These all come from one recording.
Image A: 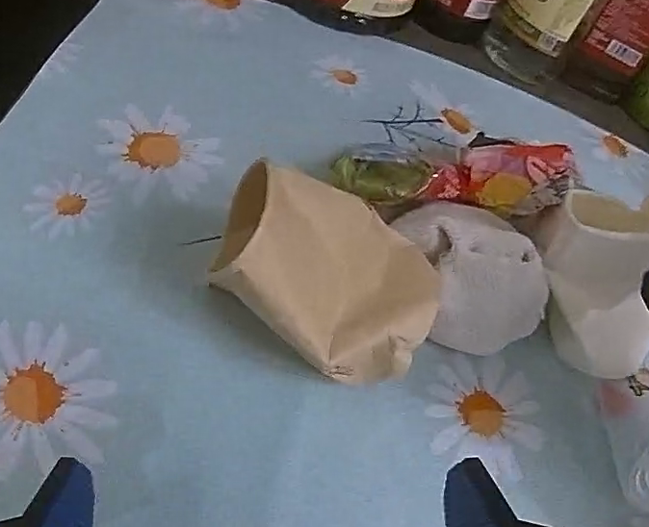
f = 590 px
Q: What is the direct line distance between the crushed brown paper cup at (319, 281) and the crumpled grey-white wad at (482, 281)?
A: 74 mm.
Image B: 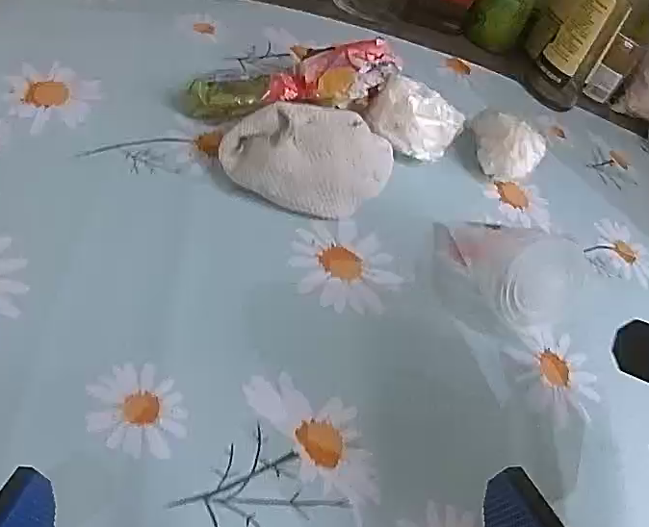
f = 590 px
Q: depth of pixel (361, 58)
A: 341 mm.
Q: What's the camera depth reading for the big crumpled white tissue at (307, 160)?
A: 288 mm.
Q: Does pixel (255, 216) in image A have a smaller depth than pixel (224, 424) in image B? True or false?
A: True.
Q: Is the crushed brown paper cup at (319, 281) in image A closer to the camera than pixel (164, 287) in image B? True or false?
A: True.
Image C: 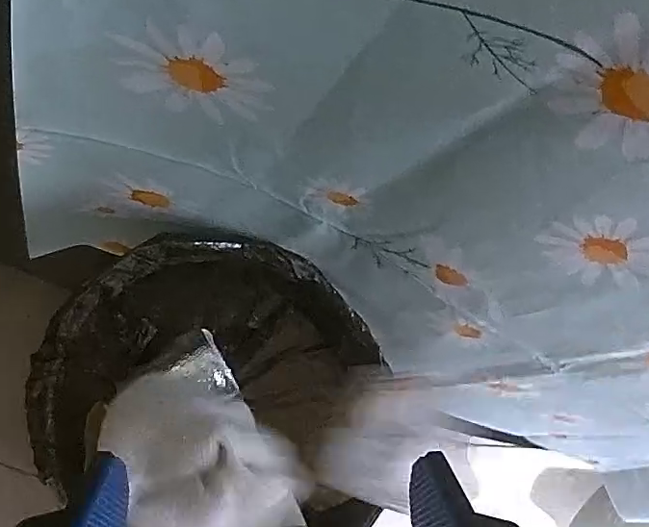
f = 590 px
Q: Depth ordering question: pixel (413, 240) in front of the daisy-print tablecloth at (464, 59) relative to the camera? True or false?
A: False.
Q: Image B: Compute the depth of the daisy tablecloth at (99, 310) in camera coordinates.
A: 240 mm.
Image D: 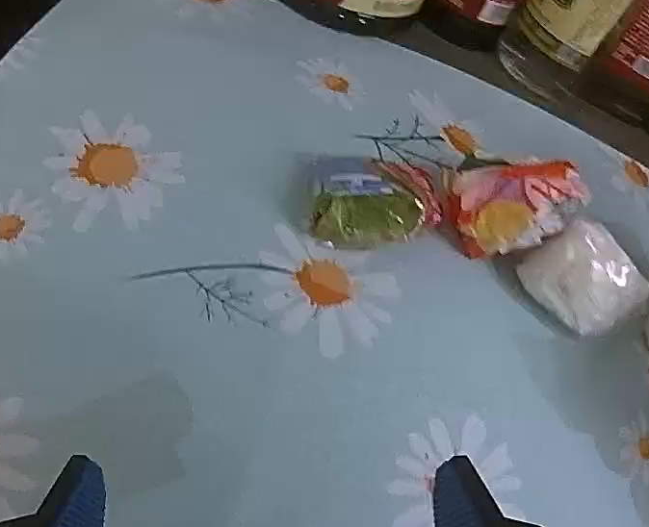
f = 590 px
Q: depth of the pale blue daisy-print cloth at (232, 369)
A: 211 mm.
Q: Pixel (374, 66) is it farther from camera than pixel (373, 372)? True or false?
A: True.
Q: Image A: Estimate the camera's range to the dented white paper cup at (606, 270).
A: 235 mm.
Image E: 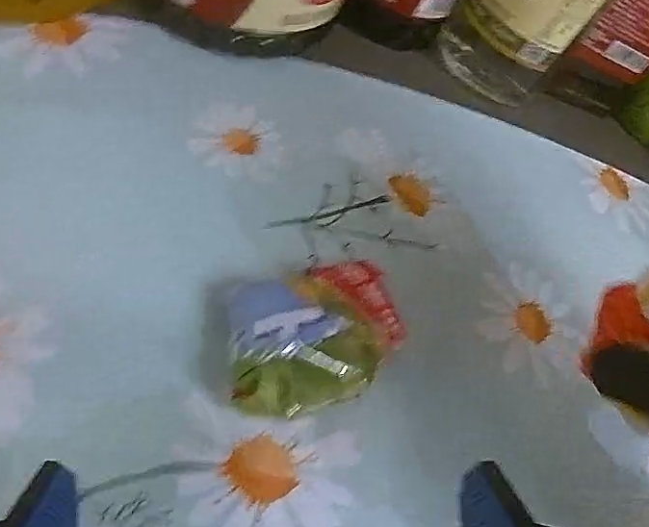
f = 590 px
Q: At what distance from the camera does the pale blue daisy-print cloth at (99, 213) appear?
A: 199 mm.
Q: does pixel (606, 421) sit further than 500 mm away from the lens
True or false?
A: False.
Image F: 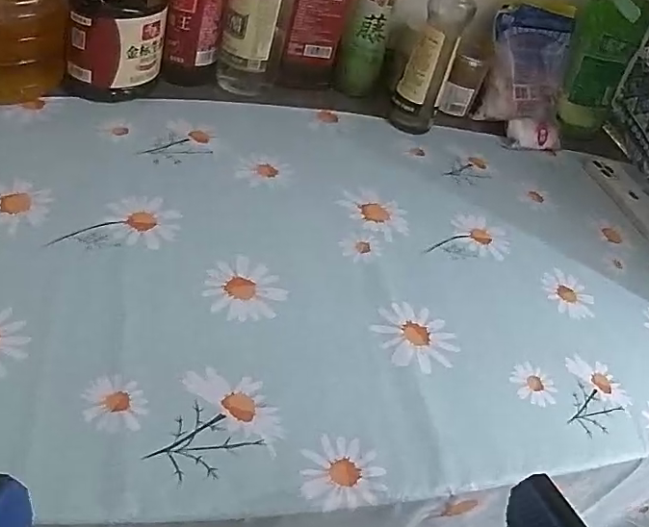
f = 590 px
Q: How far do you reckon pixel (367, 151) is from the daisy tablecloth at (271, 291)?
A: 231 mm.
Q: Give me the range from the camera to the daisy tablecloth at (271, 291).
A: 430 mm.
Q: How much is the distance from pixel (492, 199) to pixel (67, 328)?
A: 433 mm.
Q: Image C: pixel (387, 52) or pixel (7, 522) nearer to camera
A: Pixel (387, 52).
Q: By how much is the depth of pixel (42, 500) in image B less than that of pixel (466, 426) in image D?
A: 129 mm.
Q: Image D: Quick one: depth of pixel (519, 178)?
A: 247 mm.
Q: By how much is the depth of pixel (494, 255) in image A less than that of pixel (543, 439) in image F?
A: 163 mm.
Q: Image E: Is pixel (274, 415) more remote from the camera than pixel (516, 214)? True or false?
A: False.
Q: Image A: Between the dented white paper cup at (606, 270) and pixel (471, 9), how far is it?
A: 247 mm.
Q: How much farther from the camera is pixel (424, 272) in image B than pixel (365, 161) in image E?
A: 65 mm.
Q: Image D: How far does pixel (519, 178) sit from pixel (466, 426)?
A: 107 mm.
